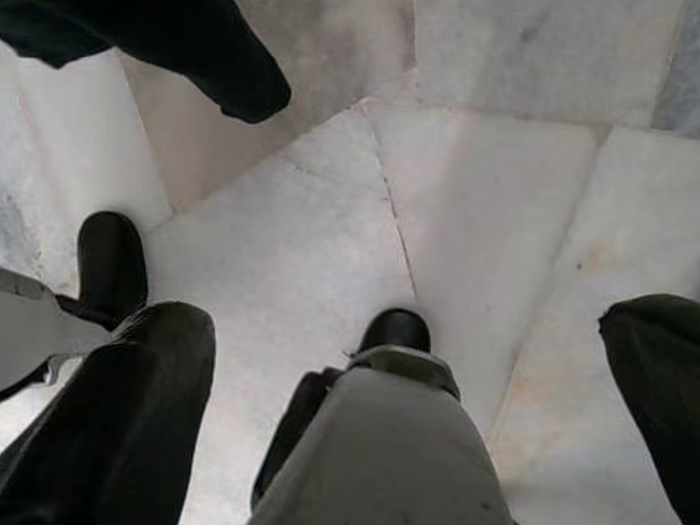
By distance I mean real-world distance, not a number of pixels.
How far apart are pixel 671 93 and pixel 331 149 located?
0.332m

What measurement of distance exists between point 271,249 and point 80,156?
0.756 feet

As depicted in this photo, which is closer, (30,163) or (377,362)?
(377,362)

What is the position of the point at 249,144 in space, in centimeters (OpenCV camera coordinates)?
(-10.4, -12.2, 61.1)

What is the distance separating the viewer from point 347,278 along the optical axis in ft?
1.996

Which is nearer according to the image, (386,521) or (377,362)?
(386,521)

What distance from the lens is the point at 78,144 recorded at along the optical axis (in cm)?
62.4

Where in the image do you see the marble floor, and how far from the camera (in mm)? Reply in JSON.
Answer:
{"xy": [515, 152], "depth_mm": 594}

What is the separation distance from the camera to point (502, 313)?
0.599 metres

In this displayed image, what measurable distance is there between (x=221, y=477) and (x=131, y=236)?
0.889ft

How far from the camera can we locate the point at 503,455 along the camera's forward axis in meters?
0.600

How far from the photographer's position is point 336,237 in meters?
0.608

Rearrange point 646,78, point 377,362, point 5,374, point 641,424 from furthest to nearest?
1. point 646,78
2. point 5,374
3. point 377,362
4. point 641,424

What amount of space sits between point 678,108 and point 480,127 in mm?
189

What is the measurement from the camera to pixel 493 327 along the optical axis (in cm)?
60.0

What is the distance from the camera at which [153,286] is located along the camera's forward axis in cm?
62.4

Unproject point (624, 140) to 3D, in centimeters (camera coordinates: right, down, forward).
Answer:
(26.6, -11.9, 58.8)

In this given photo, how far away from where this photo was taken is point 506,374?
0.600m
